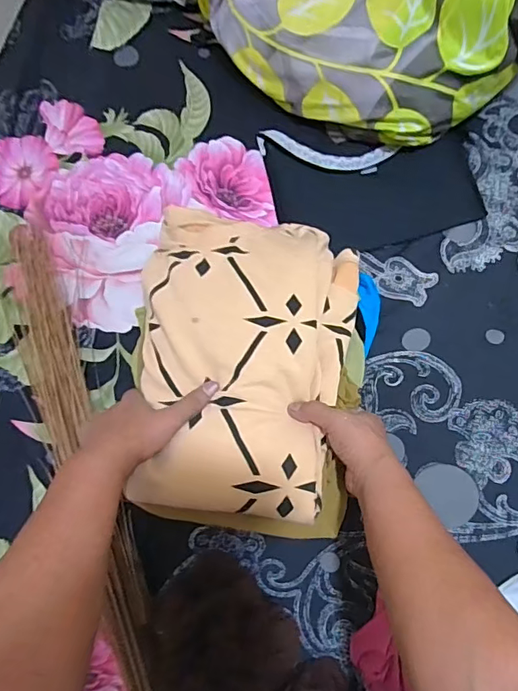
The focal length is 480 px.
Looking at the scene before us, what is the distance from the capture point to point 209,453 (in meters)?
0.437

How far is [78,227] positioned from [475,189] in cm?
52.4

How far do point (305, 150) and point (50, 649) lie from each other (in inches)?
24.94

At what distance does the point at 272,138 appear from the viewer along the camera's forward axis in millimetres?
712

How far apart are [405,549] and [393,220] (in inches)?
17.84

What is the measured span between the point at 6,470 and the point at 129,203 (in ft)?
1.235

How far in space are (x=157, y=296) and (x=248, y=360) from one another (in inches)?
5.03

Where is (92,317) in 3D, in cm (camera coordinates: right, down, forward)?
(-20.1, -2.4, 65.6)

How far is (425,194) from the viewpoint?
0.643m

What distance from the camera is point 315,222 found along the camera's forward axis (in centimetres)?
66.5

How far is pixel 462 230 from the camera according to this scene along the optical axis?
617mm

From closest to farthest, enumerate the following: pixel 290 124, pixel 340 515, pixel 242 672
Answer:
pixel 242 672 → pixel 340 515 → pixel 290 124

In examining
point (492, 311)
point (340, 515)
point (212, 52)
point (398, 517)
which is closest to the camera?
point (398, 517)

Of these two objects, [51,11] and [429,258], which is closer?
[429,258]

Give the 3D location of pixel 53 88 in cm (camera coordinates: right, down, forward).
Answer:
(-28.0, -35.0, 81.4)

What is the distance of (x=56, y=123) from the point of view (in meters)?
0.784

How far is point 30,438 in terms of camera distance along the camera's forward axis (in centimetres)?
61.2

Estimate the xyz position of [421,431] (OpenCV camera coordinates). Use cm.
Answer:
(19.3, 10.4, 53.1)

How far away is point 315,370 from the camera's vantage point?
49.2cm

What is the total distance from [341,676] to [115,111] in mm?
797

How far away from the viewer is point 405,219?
0.640 meters

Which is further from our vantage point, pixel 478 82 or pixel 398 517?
pixel 478 82

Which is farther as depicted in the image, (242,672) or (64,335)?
(64,335)
